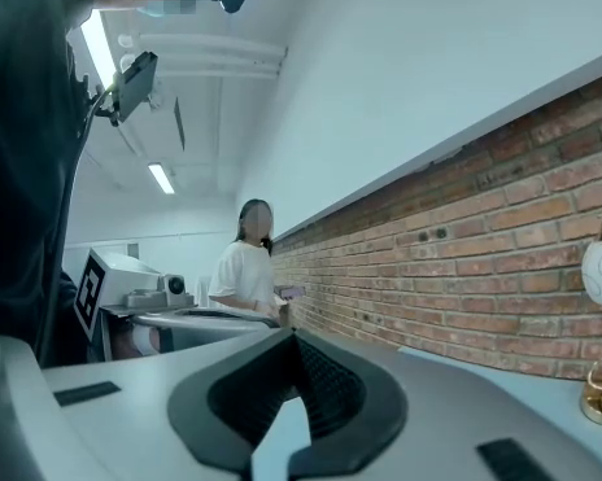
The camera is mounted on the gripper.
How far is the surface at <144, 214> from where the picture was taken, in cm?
390.9
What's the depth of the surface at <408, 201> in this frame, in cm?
69.6
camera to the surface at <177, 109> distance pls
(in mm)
1708
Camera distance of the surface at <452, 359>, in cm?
53.4
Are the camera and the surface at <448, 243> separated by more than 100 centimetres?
no
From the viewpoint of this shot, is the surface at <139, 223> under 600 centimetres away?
yes
